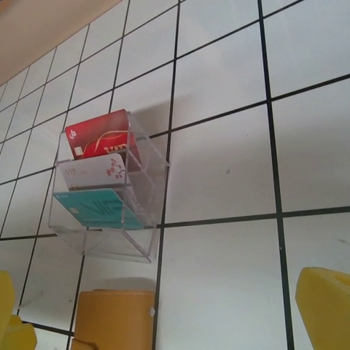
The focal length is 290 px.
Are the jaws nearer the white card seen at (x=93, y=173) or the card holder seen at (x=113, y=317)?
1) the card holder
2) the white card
1
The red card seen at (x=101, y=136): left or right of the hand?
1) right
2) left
2
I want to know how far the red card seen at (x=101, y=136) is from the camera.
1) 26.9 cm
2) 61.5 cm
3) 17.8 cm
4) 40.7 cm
1
